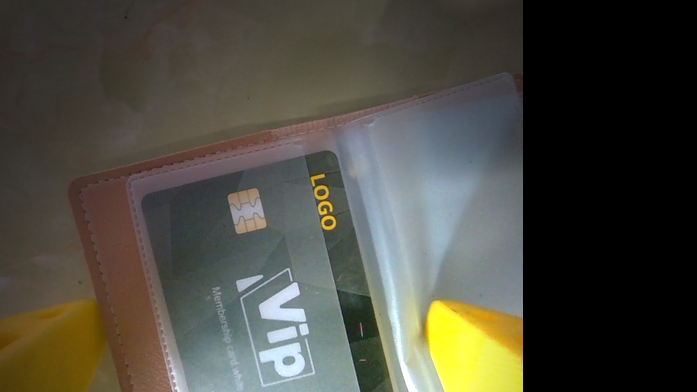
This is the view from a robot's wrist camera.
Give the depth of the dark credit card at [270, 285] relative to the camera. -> Approx. 87 mm
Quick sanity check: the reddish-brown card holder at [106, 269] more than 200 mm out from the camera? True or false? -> False
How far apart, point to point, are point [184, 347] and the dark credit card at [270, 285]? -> Approx. 29 mm
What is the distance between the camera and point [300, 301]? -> Approx. 88 mm
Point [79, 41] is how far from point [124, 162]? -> Approx. 39 mm
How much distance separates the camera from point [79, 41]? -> Approx. 95 mm
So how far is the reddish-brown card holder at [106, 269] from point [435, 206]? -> Approx. 94 mm
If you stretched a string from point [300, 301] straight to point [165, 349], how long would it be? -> Approx. 39 mm
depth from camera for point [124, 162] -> Approx. 95 mm
